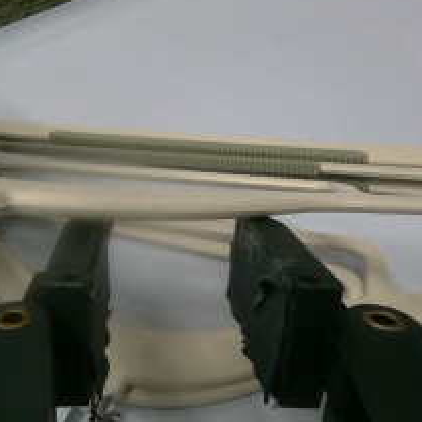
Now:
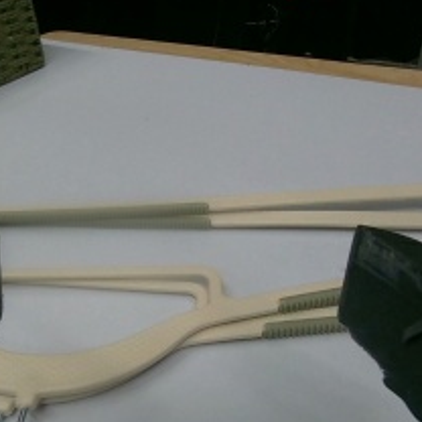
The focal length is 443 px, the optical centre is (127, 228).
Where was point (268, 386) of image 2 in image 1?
out of view
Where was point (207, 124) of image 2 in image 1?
[360, 48]
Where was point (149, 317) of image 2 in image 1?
hidden
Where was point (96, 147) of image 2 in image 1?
[211, 67]
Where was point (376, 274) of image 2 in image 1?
on the gripper
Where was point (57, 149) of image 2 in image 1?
[162, 66]
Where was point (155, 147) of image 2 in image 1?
[287, 72]
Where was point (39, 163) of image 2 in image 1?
[140, 82]
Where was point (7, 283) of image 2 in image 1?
hidden
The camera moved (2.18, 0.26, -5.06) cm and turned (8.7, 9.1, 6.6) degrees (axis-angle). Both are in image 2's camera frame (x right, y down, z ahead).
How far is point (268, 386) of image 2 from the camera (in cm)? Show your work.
Same point in image 1: out of view, so can't triangulate
Depth by eye ≈ 17.1 cm
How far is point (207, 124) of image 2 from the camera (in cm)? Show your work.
Same point in image 1: (360, 48)
Lens distortion: small
Corrected for the turn = (360, 48) rotated by (-8.7, -9.1, -6.6) degrees = (252, 112)
Shift in x = 252 - 207 = 45 px
Pixels from centre = 252 - 127 = 125 px
Depth = (focal length × move right - pixels from centre × move ahead) / shift = (443 × 2.18 - 125 × (-5.06)) / 45 = (965.74 - (-632.5)) / 45 = 1598.24 / 45 = 35.5 cm
